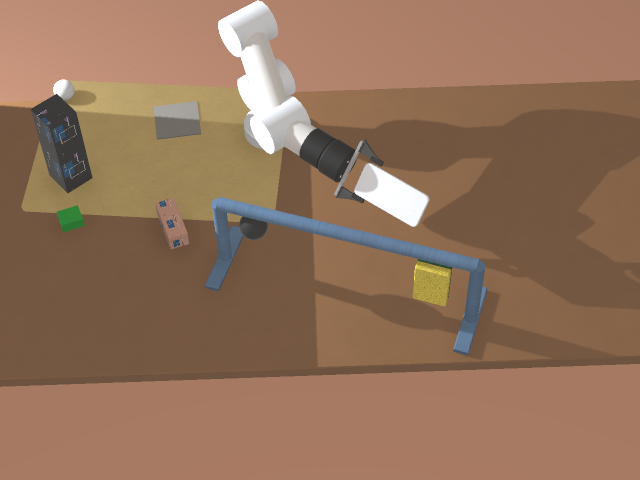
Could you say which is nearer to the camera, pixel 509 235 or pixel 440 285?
pixel 440 285

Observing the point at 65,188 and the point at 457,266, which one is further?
the point at 65,188

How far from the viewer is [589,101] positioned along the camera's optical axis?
2830mm

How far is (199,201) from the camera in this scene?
267.4cm

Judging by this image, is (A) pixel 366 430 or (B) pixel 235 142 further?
(A) pixel 366 430

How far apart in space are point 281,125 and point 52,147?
0.480 meters

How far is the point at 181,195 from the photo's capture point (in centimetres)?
268.5

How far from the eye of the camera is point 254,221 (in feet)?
7.973

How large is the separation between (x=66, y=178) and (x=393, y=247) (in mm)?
747

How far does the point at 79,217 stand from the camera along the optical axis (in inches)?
103.30

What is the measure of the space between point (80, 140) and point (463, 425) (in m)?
1.167

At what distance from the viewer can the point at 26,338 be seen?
2.474m

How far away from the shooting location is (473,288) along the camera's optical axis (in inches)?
93.42

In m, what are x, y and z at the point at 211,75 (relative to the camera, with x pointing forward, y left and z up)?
(3.819, 0.327, 0.495)

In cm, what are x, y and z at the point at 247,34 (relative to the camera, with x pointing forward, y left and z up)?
(255.8, 14.6, 41.4)

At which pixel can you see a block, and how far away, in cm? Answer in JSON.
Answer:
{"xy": [70, 218], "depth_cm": 262.3}

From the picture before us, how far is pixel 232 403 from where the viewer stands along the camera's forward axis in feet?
10.280

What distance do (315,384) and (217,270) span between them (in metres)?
0.708
